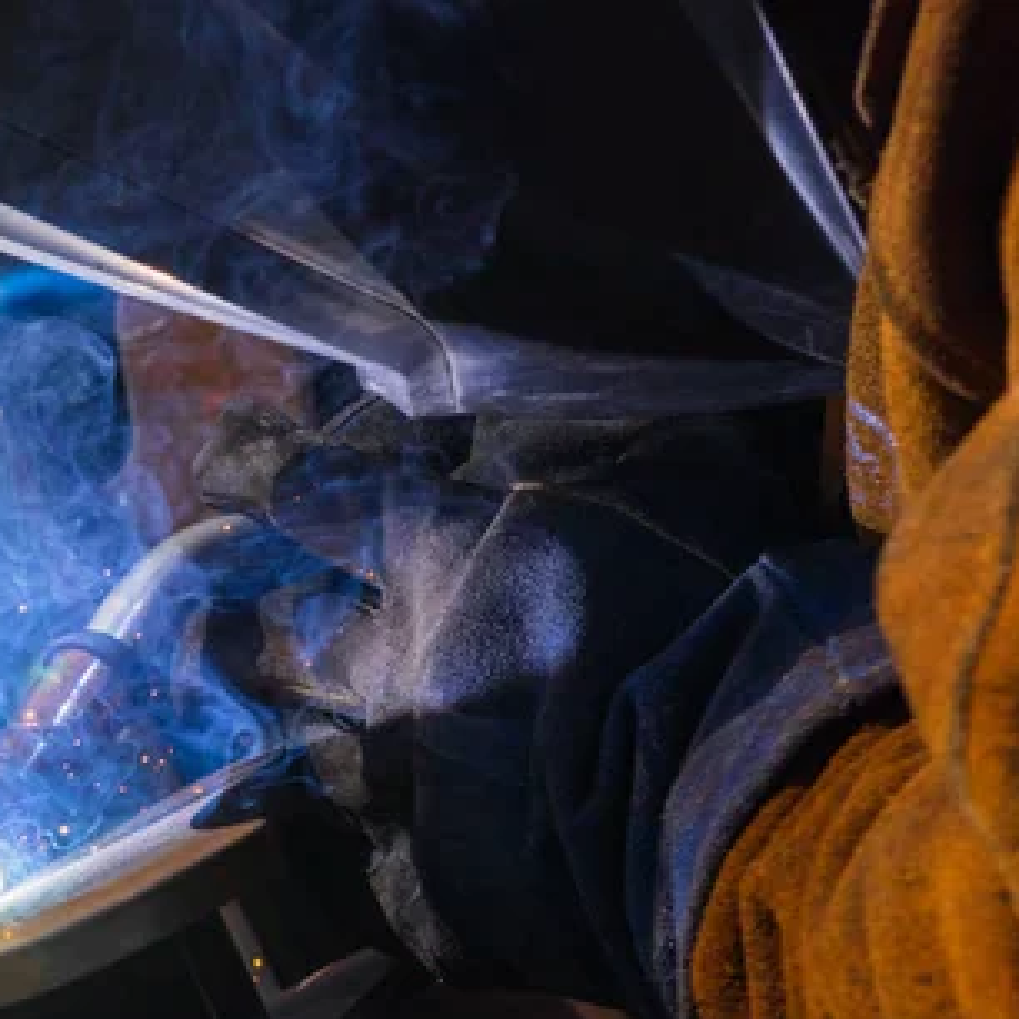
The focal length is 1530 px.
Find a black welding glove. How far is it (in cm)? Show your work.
Pixel: (491, 651)
Endpoints: (484, 977), (497, 424)
Size in the image = sqrt((497 - 484)**2 + (977 - 424)**2) = 553 px
Real size ~ 17.0 cm
Distance = focal length * real size / size in the image = 1530 * 17.0 / 553 = 47.0 cm
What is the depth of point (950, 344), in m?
0.28
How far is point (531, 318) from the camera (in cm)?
52.5
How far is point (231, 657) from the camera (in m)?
0.59
